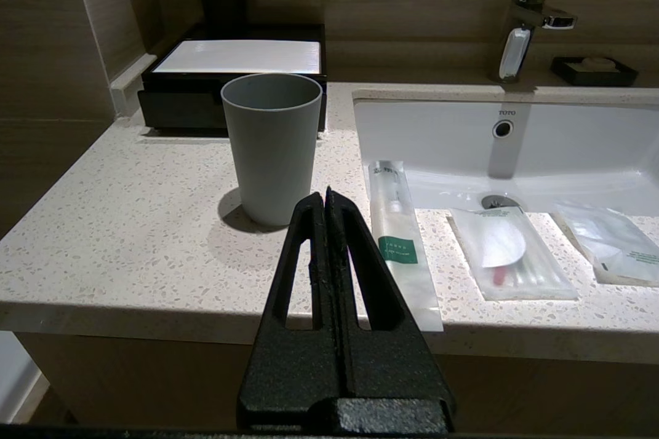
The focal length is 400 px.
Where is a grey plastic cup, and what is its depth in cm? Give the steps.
Position in the image: (270, 100)
Endpoints: (271, 73), (271, 225)
Size in pixels = 225 - 73 = 152 px
Physical size ≈ 12.8 cm
Depth = focal length * physical size / size in pixels = 400 * 12.8 / 152 = 33.7 cm
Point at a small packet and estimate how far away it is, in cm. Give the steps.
Position in the image: (628, 260)
Endpoints: (564, 203), (651, 286)
Size in pixels = sqrt((651 - 564)^2 + (286 - 203)^2) = 120 px
Physical size ≈ 9.6 cm
Depth = focal length * physical size / size in pixels = 400 * 9.6 / 120 = 32.0 cm
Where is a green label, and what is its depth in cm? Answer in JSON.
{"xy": [396, 248], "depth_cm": 31.4}
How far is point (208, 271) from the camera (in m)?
0.309
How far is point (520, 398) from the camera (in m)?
0.345
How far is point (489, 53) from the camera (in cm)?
65.3
